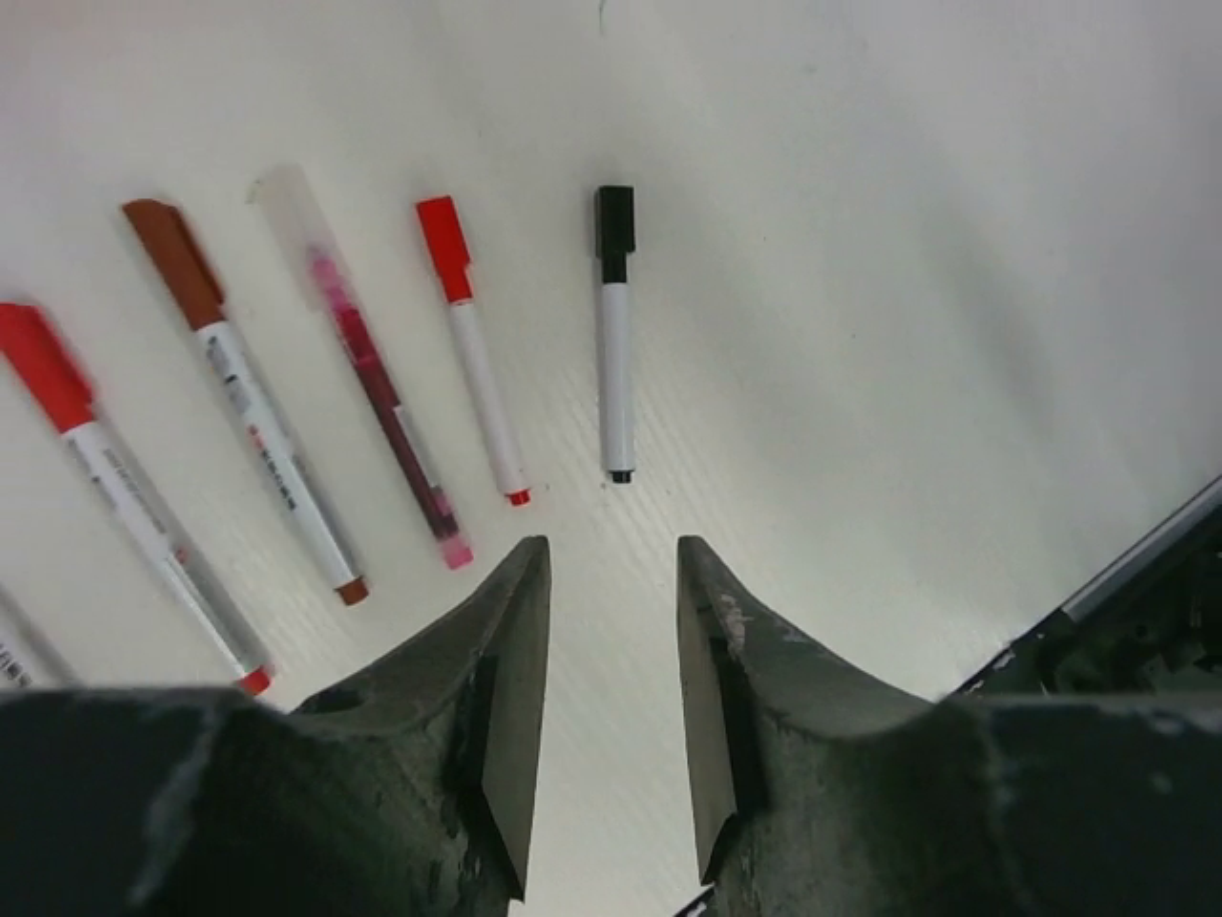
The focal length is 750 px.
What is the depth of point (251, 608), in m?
0.244
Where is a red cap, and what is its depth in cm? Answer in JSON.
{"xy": [31, 344], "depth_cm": 21.7}
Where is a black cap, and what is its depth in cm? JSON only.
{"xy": [613, 201], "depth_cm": 25.7}
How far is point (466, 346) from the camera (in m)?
0.252
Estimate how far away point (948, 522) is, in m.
0.312
